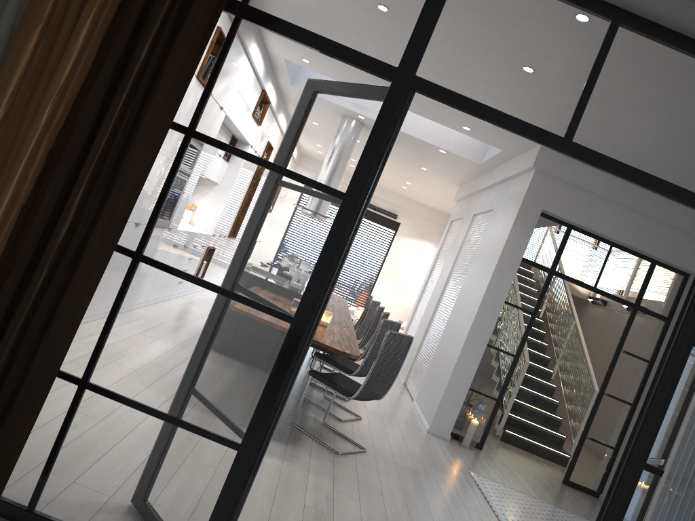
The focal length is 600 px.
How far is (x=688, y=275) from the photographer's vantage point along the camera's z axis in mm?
6736

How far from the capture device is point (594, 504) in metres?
6.33

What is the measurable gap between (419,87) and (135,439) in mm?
1726

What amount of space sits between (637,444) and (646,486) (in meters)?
0.17

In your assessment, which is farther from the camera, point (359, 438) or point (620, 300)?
point (620, 300)

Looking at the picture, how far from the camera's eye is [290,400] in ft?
18.0

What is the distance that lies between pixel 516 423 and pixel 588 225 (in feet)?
9.69

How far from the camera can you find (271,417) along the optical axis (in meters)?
2.28

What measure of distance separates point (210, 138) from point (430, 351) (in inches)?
246

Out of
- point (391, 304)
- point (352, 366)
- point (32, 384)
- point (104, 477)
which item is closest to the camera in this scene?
point (32, 384)

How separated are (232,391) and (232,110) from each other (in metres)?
1.07

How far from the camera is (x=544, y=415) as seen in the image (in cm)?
824

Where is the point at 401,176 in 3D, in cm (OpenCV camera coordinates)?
(110, -139, 1225)

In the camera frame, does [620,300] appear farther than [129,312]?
Yes

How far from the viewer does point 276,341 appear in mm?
2299

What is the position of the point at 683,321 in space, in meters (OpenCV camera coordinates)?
(1.30, 0.30, 2.32)

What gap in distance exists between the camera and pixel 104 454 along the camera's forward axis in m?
2.28

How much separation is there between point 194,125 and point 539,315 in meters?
9.39

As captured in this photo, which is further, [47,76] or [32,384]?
[47,76]

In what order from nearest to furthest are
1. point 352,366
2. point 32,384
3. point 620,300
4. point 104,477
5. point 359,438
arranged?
point 32,384, point 104,477, point 359,438, point 352,366, point 620,300

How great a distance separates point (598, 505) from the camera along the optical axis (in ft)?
20.9

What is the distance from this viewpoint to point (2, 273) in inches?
77.6

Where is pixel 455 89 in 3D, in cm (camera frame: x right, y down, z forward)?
(42, -60, 233)
